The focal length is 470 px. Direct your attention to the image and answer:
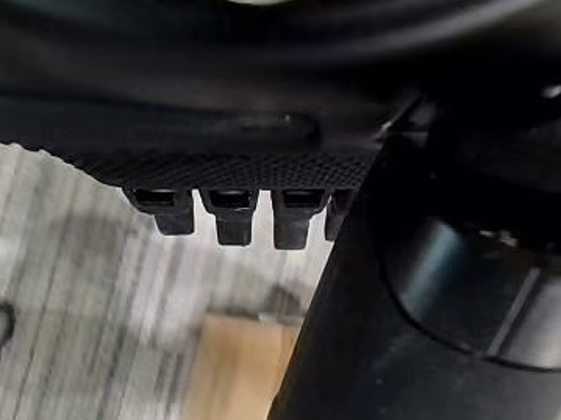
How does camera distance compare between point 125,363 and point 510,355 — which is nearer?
point 510,355

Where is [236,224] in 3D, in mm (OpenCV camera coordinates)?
(-18, 6, 197)

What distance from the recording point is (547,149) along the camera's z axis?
0.204ft

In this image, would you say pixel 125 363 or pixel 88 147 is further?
pixel 125 363

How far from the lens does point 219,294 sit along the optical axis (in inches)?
25.72

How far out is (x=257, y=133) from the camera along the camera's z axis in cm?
6.9

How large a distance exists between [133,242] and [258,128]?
1.846 feet

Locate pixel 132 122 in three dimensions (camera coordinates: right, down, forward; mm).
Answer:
(-20, -12, 67)

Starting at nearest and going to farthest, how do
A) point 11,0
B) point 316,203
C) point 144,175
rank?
point 11,0 < point 144,175 < point 316,203

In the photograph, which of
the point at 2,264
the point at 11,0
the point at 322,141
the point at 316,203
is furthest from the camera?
the point at 2,264

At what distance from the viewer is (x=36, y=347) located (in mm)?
528

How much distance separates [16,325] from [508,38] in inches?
23.19

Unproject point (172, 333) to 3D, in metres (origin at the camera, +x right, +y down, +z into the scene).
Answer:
(-0.144, 0.163, 0.609)

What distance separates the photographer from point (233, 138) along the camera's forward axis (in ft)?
0.23

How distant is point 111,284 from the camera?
57.7 centimetres

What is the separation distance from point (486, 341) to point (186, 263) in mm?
594

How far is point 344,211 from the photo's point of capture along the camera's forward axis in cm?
15.9

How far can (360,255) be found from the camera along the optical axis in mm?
69

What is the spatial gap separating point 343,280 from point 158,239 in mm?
569

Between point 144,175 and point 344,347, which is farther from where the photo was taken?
point 144,175

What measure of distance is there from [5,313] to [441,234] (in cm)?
56.6

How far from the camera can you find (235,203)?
0.564ft

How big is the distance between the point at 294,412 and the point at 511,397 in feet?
0.11
